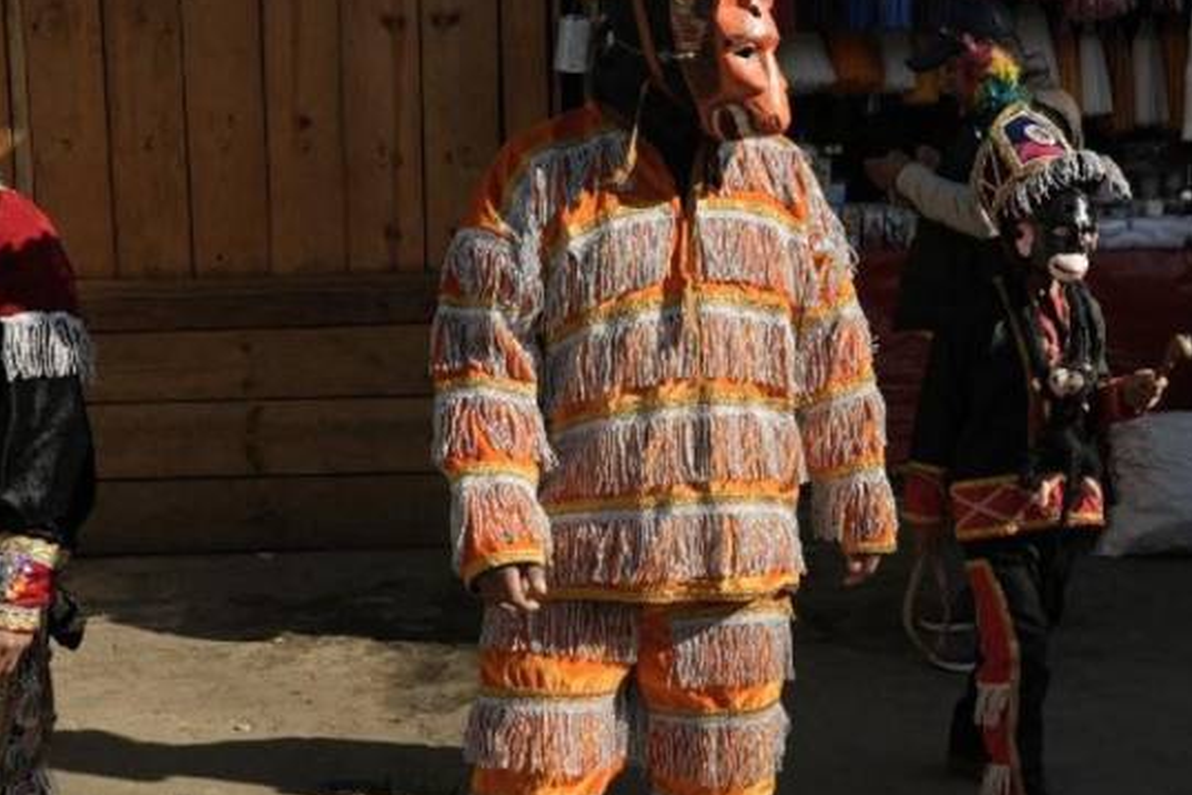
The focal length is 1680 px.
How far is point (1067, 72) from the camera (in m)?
6.691
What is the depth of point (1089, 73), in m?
6.703
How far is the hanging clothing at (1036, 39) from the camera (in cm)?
657.0
